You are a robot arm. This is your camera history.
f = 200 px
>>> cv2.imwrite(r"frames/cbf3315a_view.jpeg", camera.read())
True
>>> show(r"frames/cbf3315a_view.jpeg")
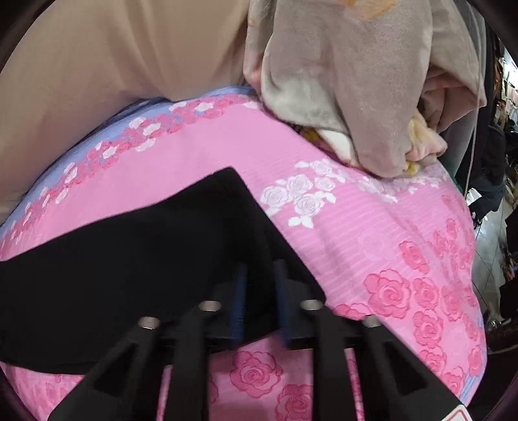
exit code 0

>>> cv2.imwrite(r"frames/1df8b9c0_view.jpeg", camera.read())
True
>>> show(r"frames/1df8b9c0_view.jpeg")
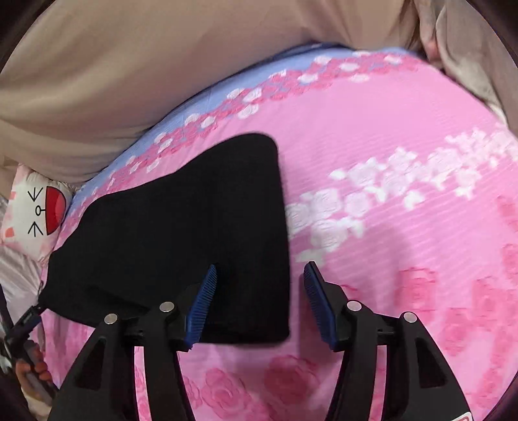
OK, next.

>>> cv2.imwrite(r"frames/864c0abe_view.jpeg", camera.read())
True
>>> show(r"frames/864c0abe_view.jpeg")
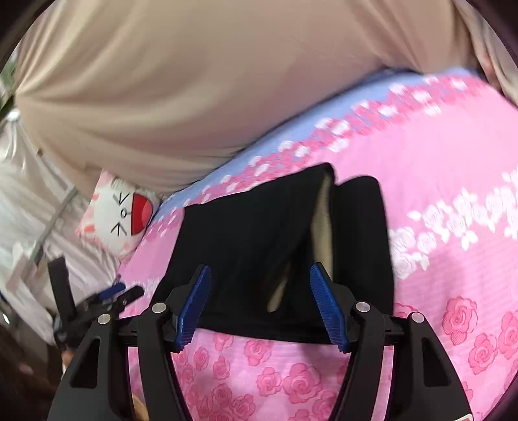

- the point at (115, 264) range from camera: 81.4 centimeters
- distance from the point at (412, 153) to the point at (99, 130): 76.5 centimeters
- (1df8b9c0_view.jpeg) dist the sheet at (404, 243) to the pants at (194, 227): 16.3 centimeters
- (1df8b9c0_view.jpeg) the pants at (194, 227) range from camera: 16.7 centimeters
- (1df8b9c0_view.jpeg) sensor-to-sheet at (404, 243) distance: 10.5 centimeters
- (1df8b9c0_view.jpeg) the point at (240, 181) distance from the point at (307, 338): 12.9 centimeters
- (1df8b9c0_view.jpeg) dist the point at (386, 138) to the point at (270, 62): 33.6 centimeters
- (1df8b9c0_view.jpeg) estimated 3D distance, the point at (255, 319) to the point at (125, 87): 43.7 centimeters
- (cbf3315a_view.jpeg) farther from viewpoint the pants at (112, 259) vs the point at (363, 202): the point at (363, 202)
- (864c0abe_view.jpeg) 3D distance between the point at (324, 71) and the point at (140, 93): 41.2 centimeters
